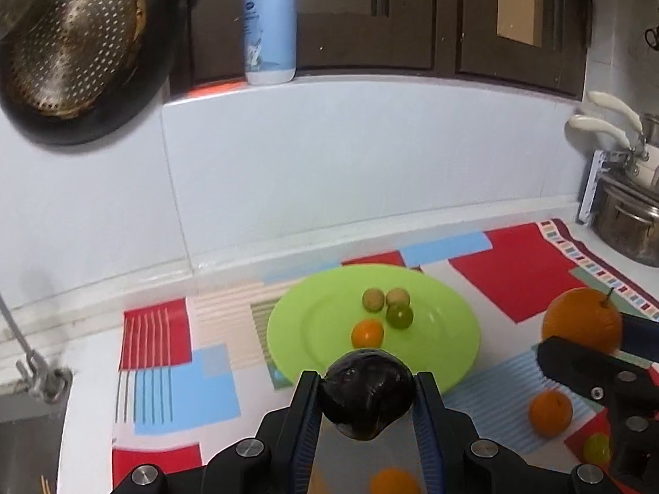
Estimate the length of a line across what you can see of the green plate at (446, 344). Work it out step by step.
Actual size ≈ 22.5 cm
Opposite edges: (269, 320), (480, 331)
Apparent size = √((480 − 269)² + (331 − 320)²) = 211 px
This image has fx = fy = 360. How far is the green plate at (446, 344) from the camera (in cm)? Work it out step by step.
Distance = focal length × actual size / apparent size = 360 × 22.5 / 211 = 38.4 cm
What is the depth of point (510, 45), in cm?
47.0
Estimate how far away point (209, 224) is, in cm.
39.1
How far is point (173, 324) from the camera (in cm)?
37.7
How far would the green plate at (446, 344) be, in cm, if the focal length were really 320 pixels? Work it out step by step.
Distance = focal length × actual size / apparent size = 320 × 22.5 / 211 = 34.1 cm
